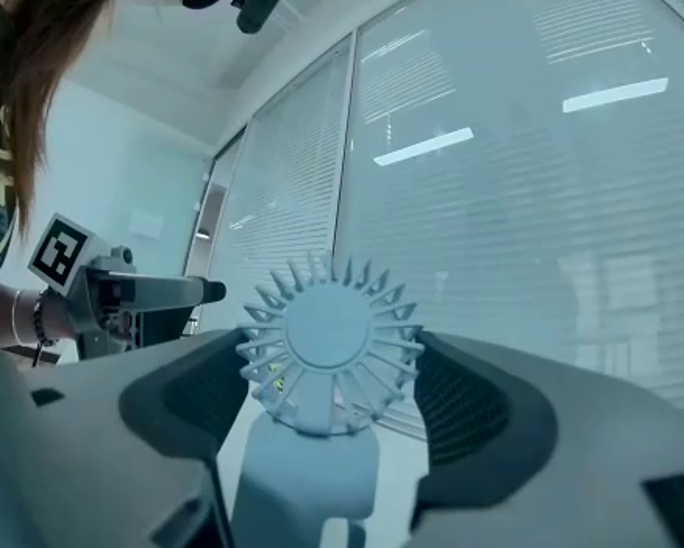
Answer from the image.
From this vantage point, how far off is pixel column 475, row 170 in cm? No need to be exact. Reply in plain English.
Roughly 44 cm from the viewpoint.
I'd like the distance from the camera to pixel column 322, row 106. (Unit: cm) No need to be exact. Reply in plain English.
About 88 cm.
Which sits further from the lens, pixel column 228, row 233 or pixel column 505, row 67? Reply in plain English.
That's pixel column 228, row 233.
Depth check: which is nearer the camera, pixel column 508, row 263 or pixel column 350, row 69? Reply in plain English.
Pixel column 508, row 263, I think.
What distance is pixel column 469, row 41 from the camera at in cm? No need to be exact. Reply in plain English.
Somewhere near 43 cm.
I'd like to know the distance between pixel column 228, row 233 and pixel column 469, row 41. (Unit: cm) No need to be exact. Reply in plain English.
Approximately 145 cm.
